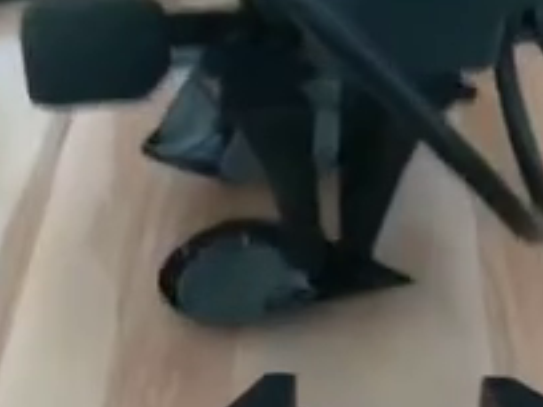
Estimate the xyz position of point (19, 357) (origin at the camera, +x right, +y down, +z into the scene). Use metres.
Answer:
(-0.093, 0.058, 0.323)

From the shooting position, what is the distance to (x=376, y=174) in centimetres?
28.5

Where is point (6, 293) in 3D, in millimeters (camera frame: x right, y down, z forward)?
(-105, 36, 347)

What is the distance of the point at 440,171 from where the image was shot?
342 mm

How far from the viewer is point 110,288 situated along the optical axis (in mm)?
337

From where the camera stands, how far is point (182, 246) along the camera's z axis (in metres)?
0.326

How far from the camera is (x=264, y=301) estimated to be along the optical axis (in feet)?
0.993

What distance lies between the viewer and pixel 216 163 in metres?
0.356

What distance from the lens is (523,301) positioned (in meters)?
0.292

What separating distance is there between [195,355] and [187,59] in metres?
0.104

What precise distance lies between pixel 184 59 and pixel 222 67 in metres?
0.014

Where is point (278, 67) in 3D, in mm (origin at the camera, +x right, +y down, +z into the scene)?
(2, -40, 262)

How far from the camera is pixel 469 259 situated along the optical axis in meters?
0.310

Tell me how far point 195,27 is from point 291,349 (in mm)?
113

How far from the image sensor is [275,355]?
299 mm
